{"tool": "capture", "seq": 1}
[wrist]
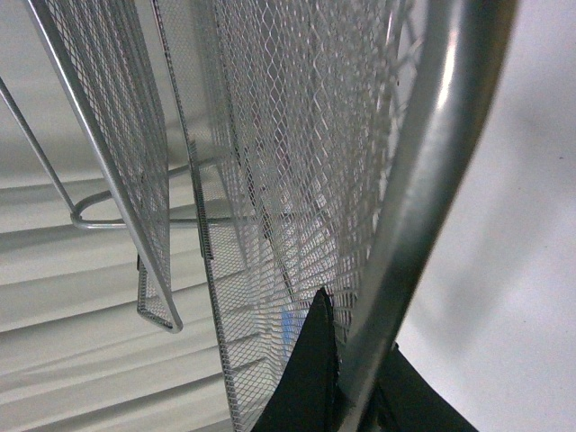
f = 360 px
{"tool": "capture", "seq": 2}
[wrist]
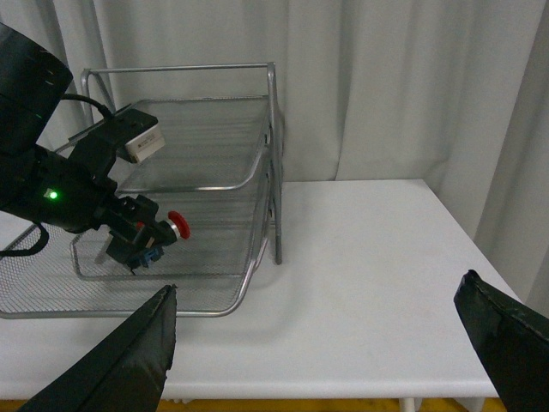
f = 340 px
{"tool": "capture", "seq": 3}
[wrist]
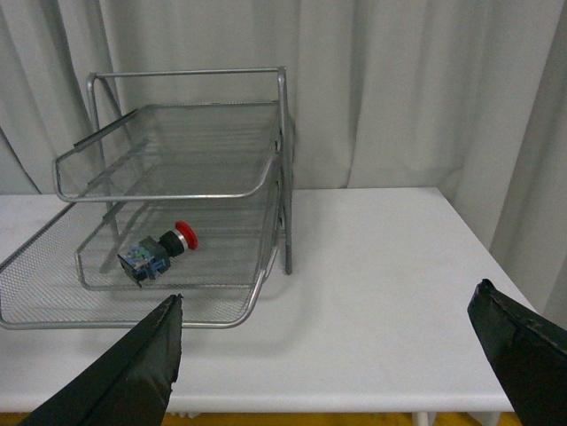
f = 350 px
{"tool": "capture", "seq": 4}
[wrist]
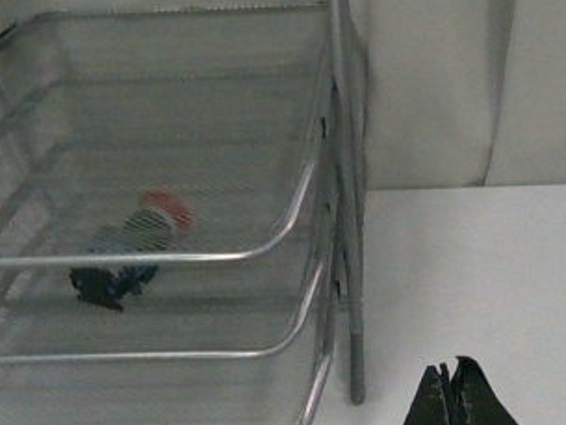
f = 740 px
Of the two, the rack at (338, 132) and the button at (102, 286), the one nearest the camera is the rack.
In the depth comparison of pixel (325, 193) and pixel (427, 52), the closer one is pixel (325, 193).
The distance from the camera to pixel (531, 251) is 59.5 centimeters.
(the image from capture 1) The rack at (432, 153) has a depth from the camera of 6.3 centimeters.
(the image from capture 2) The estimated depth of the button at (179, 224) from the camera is 37.6 centimeters.
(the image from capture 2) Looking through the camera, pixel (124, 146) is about 28.2 centimeters away.
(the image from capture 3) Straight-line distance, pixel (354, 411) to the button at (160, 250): 25.7 centimeters.
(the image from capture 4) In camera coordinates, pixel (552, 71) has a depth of 60.4 centimeters.
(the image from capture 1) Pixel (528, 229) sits 14.0 centimeters from the camera.
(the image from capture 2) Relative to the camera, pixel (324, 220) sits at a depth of 60.6 centimeters.
